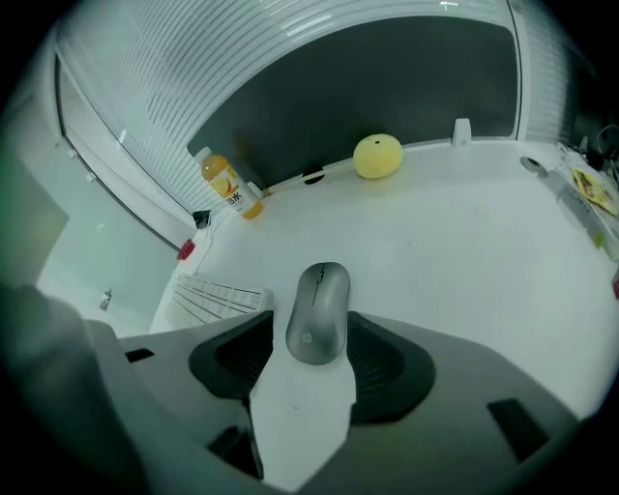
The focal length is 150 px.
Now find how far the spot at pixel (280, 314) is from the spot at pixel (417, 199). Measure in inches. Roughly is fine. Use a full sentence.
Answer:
The distance separating the spot at pixel (417, 199) and the spot at pixel (280, 314) is roughly 10 in.
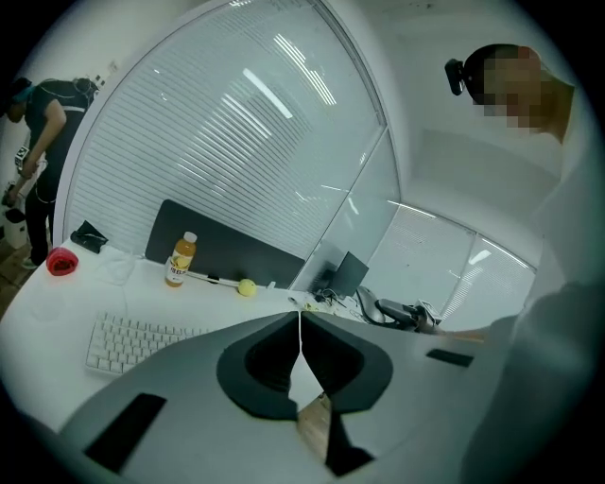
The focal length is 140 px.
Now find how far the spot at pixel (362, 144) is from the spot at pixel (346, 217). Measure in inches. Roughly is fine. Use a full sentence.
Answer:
The distance separating the spot at pixel (346, 217) and the spot at pixel (362, 144) is roughly 22 in.
